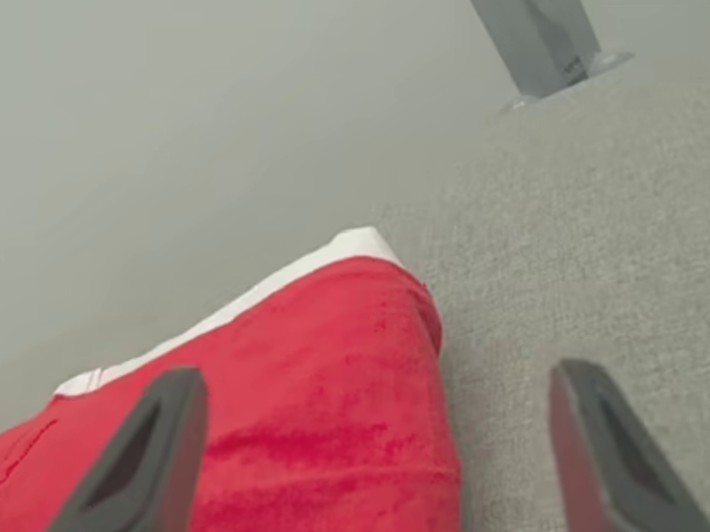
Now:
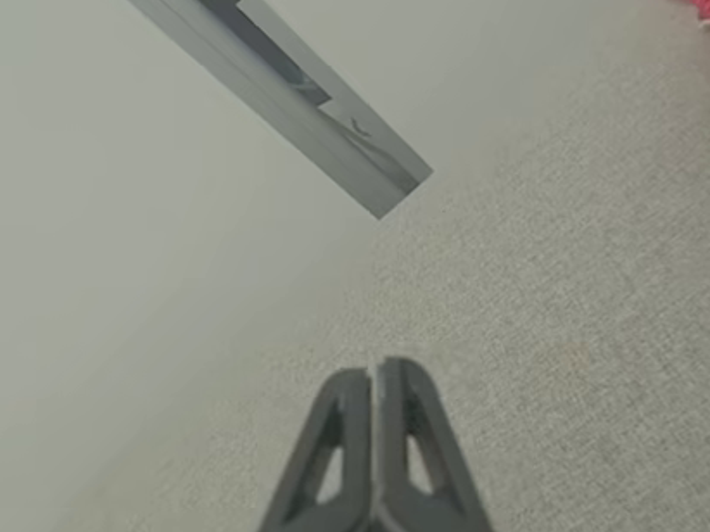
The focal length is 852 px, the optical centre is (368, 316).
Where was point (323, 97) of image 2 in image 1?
out of view
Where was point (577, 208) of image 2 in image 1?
out of view
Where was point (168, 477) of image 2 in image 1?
hidden
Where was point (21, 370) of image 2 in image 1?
[69, 137]
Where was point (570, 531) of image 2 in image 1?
out of view
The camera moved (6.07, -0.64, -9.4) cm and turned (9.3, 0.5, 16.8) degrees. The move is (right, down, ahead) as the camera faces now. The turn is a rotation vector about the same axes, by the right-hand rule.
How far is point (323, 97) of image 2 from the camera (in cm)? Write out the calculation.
Same point in image 1: out of view, so can't triangulate
Depth by eye ≈ 74.9 cm
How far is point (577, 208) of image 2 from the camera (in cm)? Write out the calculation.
Same point in image 1: out of view, so can't triangulate
Depth by eye ≈ 32.0 cm
